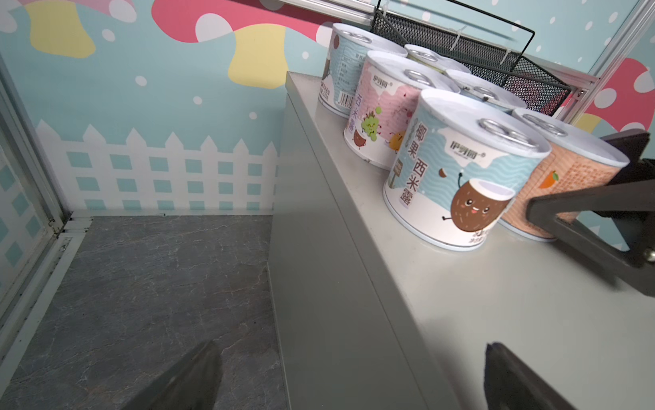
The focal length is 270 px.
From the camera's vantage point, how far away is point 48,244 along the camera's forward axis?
519 mm

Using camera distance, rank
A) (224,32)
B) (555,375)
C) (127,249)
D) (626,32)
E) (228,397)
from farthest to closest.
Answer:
(626,32), (127,249), (224,32), (228,397), (555,375)

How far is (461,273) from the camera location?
14.0cm

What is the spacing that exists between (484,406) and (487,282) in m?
0.062

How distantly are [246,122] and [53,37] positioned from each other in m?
0.275

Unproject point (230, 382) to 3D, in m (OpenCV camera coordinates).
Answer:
(-0.135, 0.233, 0.392)

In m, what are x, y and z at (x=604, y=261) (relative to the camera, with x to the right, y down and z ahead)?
(0.174, 0.033, 0.153)

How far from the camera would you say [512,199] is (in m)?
0.140

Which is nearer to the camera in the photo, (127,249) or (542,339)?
(542,339)

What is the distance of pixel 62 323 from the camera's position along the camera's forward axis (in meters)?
0.412

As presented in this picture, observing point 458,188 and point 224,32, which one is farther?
point 224,32

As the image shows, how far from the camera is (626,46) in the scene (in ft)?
1.980

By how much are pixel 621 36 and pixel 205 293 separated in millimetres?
1088

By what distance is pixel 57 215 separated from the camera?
0.550 meters

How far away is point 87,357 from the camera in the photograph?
387 mm

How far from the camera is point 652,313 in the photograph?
0.149 meters

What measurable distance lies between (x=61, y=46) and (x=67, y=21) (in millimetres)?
38

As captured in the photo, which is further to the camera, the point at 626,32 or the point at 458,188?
the point at 626,32

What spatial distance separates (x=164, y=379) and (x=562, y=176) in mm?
215

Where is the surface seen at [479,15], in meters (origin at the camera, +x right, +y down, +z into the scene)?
(0.312, -0.362, 0.521)

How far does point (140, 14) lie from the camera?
1.394 ft

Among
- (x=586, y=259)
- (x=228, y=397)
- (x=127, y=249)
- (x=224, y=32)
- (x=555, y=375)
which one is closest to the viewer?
(x=555, y=375)

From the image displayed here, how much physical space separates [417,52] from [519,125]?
16.0cm
